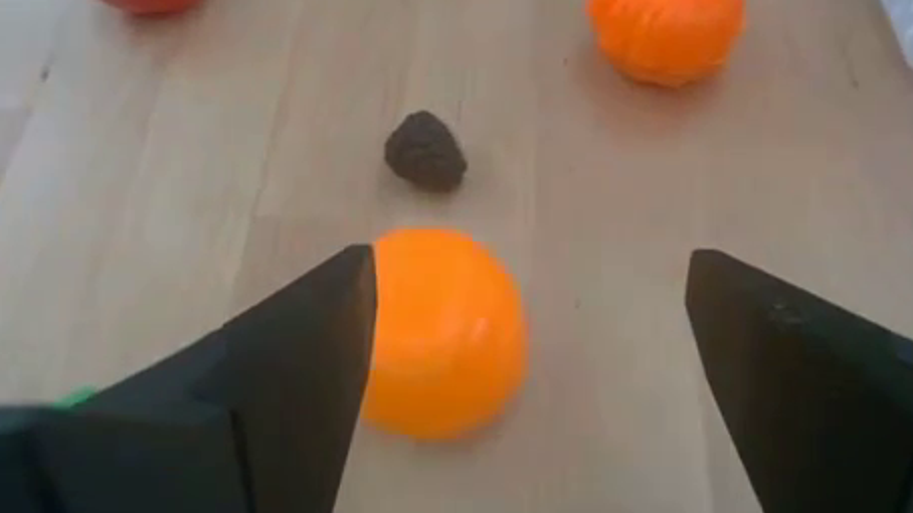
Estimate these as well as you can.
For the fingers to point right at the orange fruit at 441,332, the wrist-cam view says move down.
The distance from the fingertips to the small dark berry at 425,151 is 105 mm.
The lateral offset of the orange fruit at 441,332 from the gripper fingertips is 17 mm to the left.
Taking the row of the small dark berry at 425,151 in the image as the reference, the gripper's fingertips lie below it.
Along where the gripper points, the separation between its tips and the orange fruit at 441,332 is 32 mm.
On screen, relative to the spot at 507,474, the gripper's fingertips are higher.
